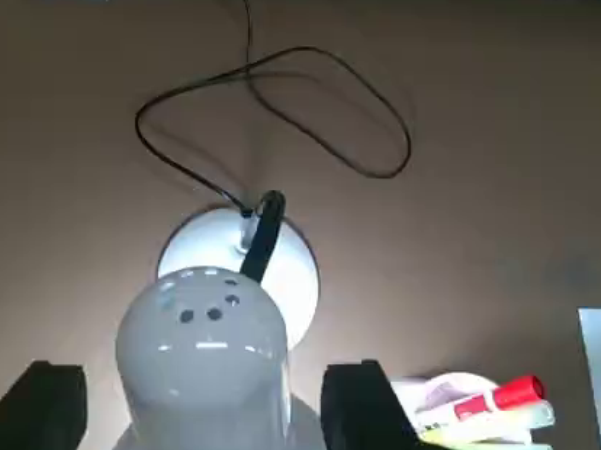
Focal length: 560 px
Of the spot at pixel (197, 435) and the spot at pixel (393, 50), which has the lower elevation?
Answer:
The spot at pixel (393, 50)
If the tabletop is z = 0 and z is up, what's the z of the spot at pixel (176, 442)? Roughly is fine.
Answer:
32 centimetres
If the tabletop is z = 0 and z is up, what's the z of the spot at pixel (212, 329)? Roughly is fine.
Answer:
33 centimetres
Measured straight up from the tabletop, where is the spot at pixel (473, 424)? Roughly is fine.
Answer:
8 centimetres
